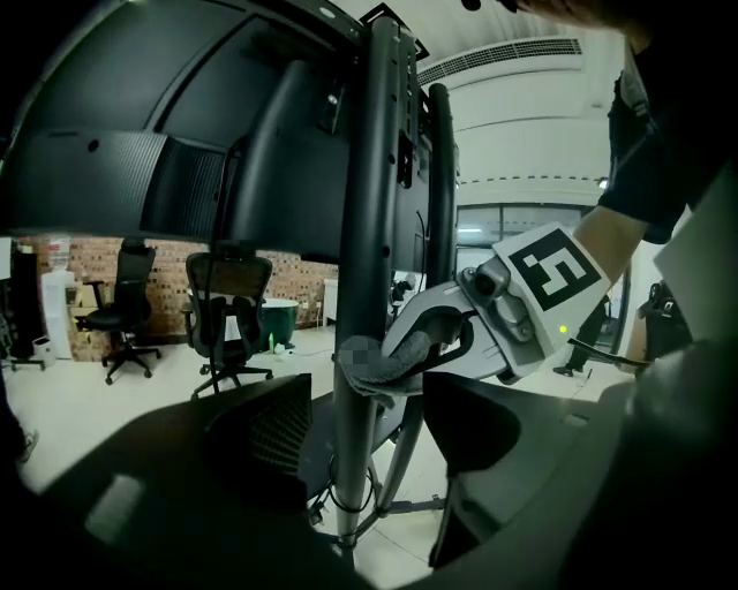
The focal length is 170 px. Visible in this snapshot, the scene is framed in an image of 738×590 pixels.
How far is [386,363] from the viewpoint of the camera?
11.5cm

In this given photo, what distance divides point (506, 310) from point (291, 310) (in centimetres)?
222.2

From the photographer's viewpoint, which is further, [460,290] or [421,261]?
[421,261]

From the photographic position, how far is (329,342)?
7.540 ft

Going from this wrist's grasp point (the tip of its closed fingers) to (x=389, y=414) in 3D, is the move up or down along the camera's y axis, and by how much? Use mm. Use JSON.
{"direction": "down", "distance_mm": 279}

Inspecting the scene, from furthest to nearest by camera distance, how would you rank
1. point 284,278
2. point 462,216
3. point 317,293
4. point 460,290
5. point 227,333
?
point 462,216 → point 317,293 → point 284,278 → point 227,333 → point 460,290

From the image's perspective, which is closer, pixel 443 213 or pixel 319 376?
pixel 443 213

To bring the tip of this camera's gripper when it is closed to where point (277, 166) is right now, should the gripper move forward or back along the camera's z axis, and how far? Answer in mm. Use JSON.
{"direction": "forward", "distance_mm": 54}

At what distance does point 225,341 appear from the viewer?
0.91m

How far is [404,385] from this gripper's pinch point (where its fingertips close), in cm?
3.0

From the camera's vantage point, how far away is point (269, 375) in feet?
4.30

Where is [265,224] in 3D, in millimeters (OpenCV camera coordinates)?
(-114, -75, 172)

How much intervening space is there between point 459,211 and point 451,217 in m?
3.99

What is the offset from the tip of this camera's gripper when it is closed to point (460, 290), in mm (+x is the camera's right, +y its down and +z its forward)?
(77, -54, 40)

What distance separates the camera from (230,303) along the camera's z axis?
0.95 m

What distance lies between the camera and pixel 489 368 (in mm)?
112

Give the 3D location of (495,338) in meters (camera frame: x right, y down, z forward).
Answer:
(0.100, 0.037, 0.118)

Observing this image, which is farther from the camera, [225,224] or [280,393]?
[225,224]

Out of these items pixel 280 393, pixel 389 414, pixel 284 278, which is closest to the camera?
pixel 280 393

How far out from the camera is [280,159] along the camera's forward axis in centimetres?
16.4

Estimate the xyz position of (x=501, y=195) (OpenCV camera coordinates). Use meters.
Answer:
(2.569, -1.860, 2.635)

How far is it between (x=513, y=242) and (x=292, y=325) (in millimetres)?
2310

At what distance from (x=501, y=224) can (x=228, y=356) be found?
444.8cm

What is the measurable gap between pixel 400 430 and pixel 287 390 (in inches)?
16.80

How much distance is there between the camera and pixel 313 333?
2.56 meters

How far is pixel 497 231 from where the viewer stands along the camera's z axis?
115.34 inches

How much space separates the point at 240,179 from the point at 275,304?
1990 millimetres
